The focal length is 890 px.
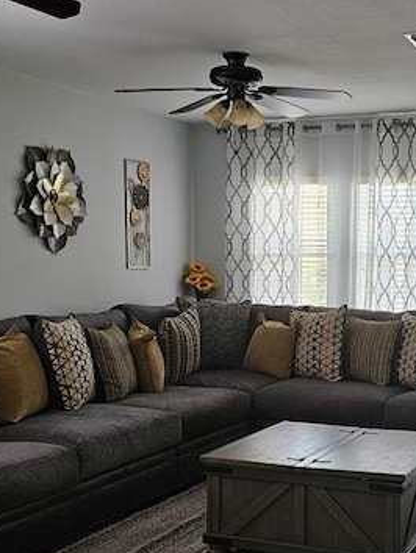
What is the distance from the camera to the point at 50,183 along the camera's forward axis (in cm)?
593

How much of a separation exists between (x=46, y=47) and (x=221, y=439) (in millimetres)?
2460

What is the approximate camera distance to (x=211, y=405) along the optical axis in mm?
5362

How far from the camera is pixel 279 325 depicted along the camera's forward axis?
20.9 ft

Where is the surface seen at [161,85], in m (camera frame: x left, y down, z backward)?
(0.29, -1.24, -5.98)

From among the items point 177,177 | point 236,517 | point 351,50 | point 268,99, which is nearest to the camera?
point 236,517

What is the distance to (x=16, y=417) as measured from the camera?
4.60 m

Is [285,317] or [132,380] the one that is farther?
[285,317]

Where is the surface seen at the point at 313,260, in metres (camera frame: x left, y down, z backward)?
(-0.85, -0.13, -7.13)

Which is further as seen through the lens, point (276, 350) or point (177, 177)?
point (177, 177)

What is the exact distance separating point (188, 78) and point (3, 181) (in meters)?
1.31

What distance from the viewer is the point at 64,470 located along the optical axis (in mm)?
4051

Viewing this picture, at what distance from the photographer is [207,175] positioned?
763 centimetres

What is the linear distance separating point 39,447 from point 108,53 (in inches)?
87.9

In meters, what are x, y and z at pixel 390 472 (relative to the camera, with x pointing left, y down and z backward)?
(-0.75, 0.81, -3.56)

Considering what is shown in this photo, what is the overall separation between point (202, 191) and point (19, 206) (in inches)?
89.4

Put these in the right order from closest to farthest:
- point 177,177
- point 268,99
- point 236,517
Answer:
point 236,517 < point 268,99 < point 177,177

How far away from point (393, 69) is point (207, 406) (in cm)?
227

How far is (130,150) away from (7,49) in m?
1.87

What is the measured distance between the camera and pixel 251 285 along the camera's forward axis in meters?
7.35

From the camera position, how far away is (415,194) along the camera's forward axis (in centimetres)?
673

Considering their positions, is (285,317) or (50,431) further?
(285,317)

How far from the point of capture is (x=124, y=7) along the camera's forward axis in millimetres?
4059
